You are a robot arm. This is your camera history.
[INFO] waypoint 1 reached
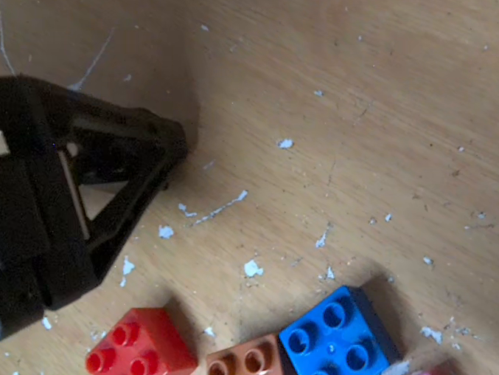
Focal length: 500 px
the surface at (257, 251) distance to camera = 21.7 centimetres
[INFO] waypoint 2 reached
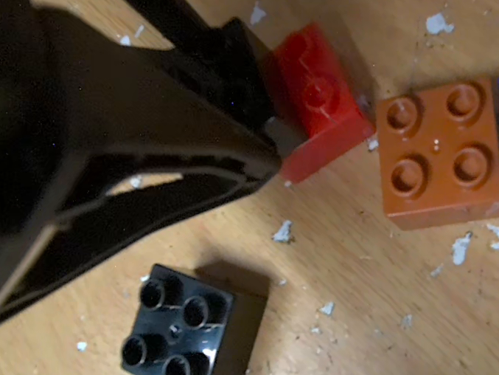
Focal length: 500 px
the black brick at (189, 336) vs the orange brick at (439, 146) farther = the black brick
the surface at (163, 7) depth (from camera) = 13.0 centimetres
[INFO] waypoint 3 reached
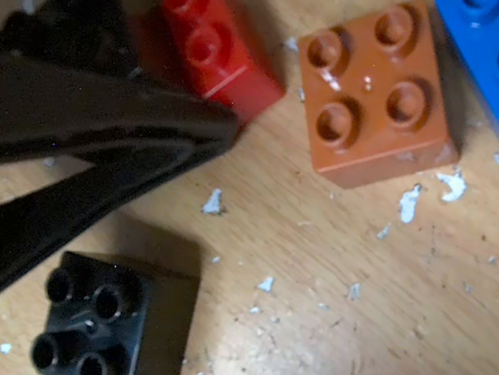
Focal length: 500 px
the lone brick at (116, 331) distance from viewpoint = 13.3 centimetres
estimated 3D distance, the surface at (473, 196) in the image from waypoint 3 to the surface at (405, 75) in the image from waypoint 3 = 3.2 centimetres
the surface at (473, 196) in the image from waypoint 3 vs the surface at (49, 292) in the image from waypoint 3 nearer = the surface at (473, 196) in the image from waypoint 3
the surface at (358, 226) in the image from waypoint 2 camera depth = 14.9 centimetres
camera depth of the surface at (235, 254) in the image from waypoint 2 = 17.0 centimetres
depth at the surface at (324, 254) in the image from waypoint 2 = 15.3 centimetres
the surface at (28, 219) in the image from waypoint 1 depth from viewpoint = 15.3 centimetres
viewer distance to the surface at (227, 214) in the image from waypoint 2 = 17.5 centimetres
